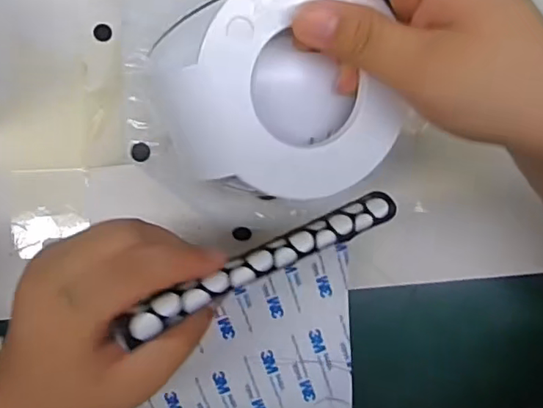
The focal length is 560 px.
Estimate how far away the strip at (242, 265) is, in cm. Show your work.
Endpoints: (113, 337), (390, 198)
Real size ~ 12.0 cm
Size in pixels = sqrt((390 - 113)**2 + (337 - 198)**2) = 310 px
Depth = focal length * real size / size in pixels = 560 * 12.0 / 310 = 21.7 cm
